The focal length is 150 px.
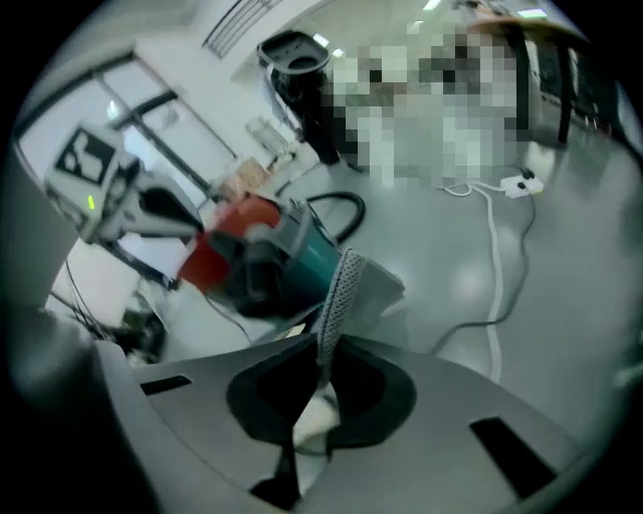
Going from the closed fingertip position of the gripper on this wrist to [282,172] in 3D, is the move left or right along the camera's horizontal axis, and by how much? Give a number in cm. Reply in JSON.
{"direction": "left", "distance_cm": 64.4}

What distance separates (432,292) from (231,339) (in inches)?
35.96

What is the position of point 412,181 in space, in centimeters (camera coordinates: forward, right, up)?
(62.1, 41.2, 36.9)

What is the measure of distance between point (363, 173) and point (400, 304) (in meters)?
0.824

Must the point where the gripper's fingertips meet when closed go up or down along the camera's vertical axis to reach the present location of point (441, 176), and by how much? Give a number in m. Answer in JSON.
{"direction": "up", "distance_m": 0.428}

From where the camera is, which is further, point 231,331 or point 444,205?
point 231,331

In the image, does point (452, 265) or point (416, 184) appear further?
point (416, 184)

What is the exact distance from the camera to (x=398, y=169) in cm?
72.0

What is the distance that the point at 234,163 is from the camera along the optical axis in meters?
2.214

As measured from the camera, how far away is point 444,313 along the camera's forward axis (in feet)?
1.066

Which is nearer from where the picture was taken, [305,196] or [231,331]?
[231,331]

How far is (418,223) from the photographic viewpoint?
50.0 centimetres

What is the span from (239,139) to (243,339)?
10.966 feet

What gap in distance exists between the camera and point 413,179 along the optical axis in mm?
627

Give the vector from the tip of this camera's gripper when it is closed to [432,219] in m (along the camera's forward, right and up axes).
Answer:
(0.369, 0.394, 0.195)

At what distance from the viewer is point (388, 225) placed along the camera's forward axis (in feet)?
1.857

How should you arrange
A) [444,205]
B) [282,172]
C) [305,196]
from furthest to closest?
[282,172] → [305,196] → [444,205]

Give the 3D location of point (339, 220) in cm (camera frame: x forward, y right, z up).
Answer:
(72.4, 6.3, 18.5)

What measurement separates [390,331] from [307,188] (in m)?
1.156

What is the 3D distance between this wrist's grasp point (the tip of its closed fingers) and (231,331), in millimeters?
846

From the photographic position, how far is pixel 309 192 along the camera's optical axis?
43.54 inches

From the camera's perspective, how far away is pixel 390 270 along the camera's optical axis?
0.470 m

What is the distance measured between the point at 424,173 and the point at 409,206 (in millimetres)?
253

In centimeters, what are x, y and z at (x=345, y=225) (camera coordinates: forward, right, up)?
(68.2, 8.7, 15.1)

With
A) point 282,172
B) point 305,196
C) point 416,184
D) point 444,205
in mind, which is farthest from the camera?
point 282,172

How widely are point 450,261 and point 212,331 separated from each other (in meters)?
1.269

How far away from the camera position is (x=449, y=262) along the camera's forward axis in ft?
1.243
